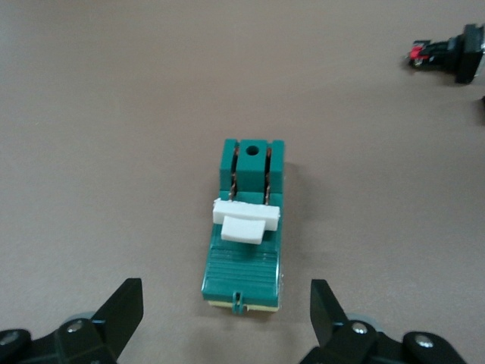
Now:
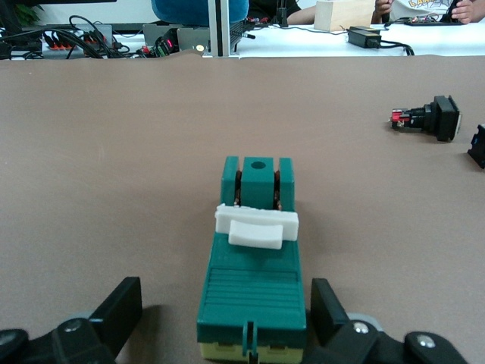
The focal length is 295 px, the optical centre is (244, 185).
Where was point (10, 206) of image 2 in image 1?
[52, 172]
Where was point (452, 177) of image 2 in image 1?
[452, 133]
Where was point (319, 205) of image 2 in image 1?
[314, 168]
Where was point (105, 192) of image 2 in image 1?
[126, 155]
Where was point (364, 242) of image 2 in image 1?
[347, 208]
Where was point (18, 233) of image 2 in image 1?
[64, 199]
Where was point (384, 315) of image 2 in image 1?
[348, 276]
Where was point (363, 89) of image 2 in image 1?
[391, 0]
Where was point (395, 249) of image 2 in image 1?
[373, 215]
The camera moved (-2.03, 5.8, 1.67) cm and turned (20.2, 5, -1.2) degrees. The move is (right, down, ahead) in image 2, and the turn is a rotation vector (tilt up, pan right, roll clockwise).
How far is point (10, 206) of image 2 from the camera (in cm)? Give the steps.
In image 1: (52, 172)
Lens distortion: small
Without the rotation = (52, 172) rotated by (-20.2, -5, 1.2) degrees = (2, 277)
Shift in y = 277 − 206 = 71 px
Pixels from centre = 277 − 185 = 92 px
Depth = (focal length × move down − pixels from centre × move ahead) / shift = (295 × 5.8 − 92 × 1.67) / 71 = (1711 − 153.64) / 71 = 1557.36 / 71 = 21.9 cm
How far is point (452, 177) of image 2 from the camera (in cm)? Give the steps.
In image 1: (452, 133)
Lens distortion: small
Without the rotation = (452, 133) rotated by (-20.2, -5, 1.2) degrees = (416, 242)
Shift in y = 242 − 177 = 65 px
Pixels from centre = 242 − 185 = 57 px
Depth = (focal length × move down − pixels from centre × move ahead) / shift = (295 × 5.8 − 57 × 1.67) / 65 = (1711 − 95.19) / 65 = 1615.81 / 65 = 24.9 cm
